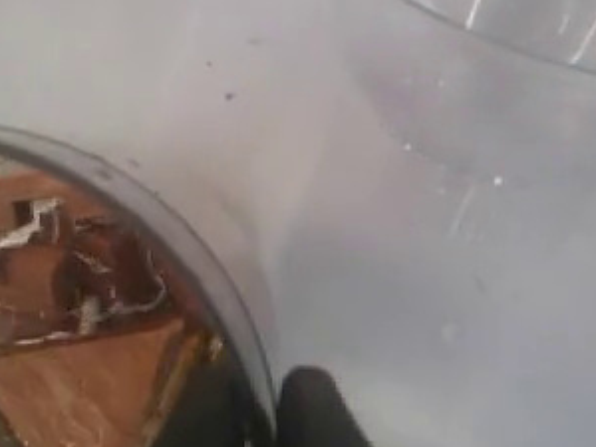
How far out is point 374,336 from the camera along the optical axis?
0.815 feet

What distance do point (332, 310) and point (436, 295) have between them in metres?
0.026

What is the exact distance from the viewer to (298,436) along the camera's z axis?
9.9 centimetres

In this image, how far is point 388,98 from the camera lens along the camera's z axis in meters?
0.244

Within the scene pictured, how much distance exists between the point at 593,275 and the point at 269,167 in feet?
0.272

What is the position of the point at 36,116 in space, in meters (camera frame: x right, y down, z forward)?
(-0.071, -0.029, 0.262)

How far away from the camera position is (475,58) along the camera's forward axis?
240 mm

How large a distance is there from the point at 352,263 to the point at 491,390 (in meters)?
0.046

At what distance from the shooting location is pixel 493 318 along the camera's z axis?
24.3cm

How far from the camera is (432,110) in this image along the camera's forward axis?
0.243 meters

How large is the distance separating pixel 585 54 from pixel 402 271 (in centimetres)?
6.7

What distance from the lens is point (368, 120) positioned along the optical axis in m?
0.246

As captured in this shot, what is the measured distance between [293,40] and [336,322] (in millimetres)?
73

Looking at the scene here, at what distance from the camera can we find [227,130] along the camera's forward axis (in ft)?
0.829

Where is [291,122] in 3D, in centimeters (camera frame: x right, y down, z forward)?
(-0.2, -2.6, 24.9)

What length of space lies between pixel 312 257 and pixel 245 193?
0.024 m

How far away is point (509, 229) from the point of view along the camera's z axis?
241mm

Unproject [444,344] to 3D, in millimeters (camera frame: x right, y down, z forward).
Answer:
(36, 30, 245)
